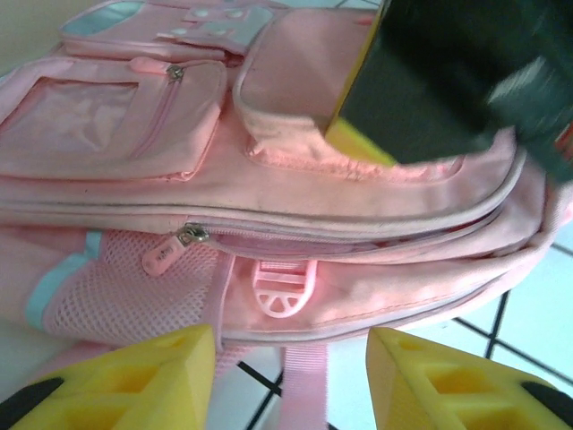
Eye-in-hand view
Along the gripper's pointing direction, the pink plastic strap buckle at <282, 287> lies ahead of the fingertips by 7.6 centimetres.
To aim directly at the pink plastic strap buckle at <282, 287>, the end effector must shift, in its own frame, down.
